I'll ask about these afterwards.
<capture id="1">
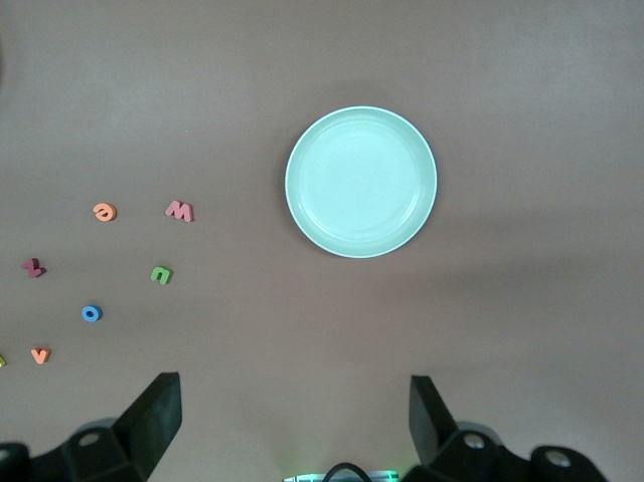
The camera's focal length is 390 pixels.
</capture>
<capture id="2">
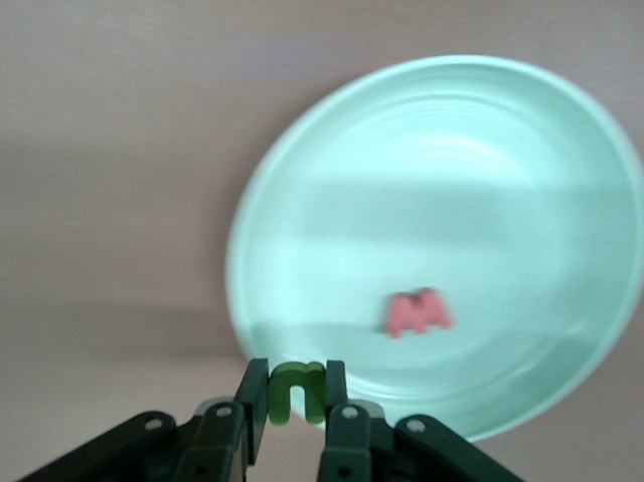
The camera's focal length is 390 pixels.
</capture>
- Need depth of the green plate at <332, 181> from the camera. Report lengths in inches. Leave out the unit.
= 7.3
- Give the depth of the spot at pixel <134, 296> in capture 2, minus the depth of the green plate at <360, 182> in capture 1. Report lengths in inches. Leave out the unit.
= -12.8
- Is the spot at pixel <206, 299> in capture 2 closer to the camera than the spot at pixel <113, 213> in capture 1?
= yes
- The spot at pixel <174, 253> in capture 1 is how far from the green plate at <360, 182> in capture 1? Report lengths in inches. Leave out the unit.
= 11.2
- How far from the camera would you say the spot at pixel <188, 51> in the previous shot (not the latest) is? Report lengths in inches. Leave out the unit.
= 19.5
